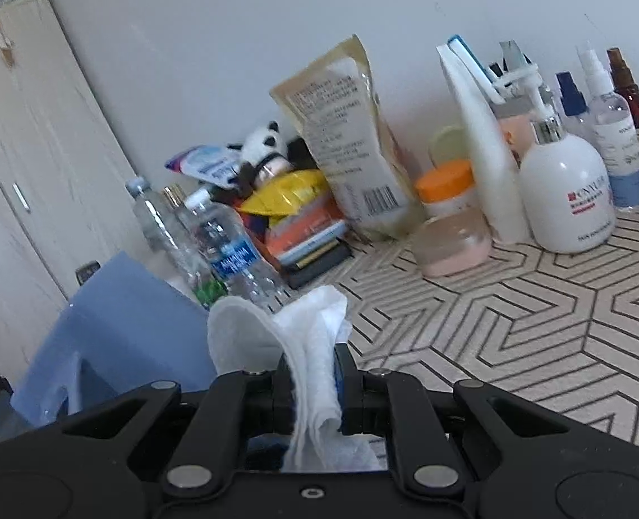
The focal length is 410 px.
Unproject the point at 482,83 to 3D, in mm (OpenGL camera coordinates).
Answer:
(141, 152, -320)

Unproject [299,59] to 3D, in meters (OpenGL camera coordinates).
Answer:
(-0.029, 0.303, -0.586)

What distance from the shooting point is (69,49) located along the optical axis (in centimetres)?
99.8

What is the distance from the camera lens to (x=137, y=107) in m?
0.955

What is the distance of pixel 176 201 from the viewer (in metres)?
0.572

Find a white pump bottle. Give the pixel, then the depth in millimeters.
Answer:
(567, 192), 268 millimeters

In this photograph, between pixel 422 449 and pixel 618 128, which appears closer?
pixel 422 449

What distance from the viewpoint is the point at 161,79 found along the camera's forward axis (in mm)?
831

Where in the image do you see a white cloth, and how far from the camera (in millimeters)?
(311, 354), 121 millimeters

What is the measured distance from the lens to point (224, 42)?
2.151ft

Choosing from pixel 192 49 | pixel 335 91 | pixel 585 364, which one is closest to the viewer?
pixel 585 364

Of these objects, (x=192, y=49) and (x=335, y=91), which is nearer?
(x=335, y=91)

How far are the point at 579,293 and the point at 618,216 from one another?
0.337ft

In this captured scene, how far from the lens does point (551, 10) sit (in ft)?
1.087

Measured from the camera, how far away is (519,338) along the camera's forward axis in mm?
249

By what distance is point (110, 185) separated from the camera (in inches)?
43.20

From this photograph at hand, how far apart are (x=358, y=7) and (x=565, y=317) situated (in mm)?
451

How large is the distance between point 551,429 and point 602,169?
0.917 ft

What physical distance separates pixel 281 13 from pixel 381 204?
34.7 centimetres
